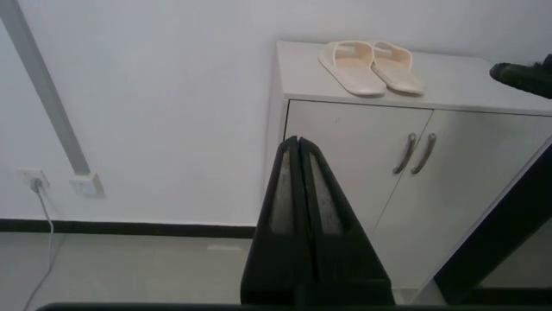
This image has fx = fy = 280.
<question>How far away does the point at <408, 41> sit from the point where this was shot? Roughly is fine.</question>
<answer>~51 cm</answer>
<question>How far does the camera sit from the point at <86, 47>? Roughly is fine.</question>
<answer>~47 cm</answer>
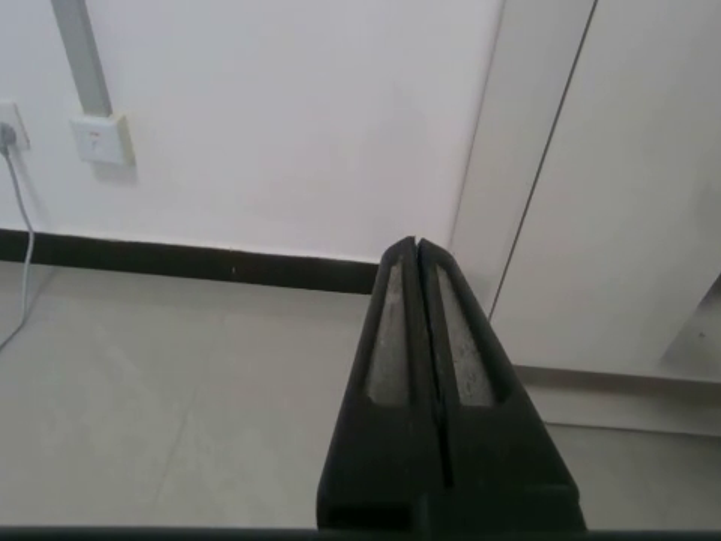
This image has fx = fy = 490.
<question>How far away does the point at <187, 516> sit from the point where this was shot? Roughly is fine.</question>
<answer>~45 cm</answer>
<question>How far does the camera sit from the point at <147, 424>? Roughly is fine.</question>
<answer>~51 cm</answer>
